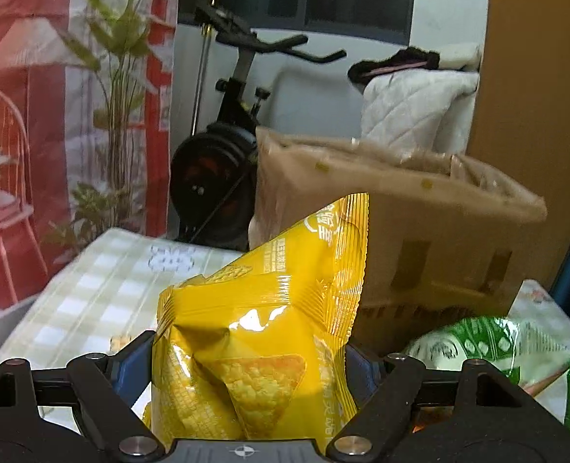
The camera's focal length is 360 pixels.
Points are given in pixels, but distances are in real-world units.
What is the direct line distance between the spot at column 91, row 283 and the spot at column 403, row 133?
763 millimetres

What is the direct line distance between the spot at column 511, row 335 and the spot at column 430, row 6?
1265 millimetres

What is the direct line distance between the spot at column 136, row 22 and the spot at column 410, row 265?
957 millimetres

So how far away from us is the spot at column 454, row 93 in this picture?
803 millimetres

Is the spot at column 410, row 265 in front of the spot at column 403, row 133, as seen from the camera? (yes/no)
Yes

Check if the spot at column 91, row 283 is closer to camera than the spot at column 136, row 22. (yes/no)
Yes

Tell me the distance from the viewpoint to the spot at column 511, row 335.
232 millimetres

